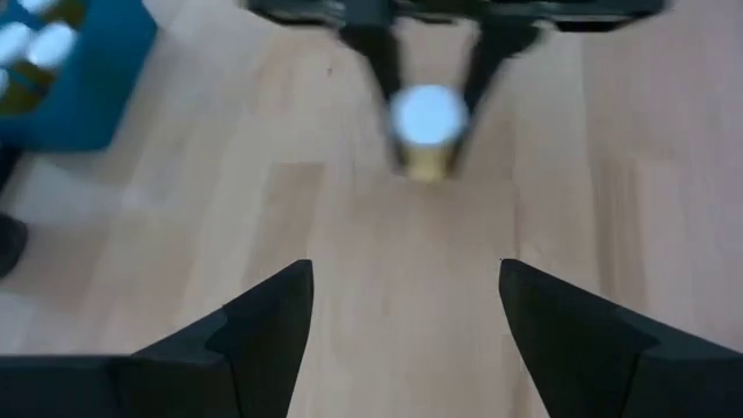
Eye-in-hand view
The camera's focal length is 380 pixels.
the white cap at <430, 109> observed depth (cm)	15.1
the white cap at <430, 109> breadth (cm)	3.0
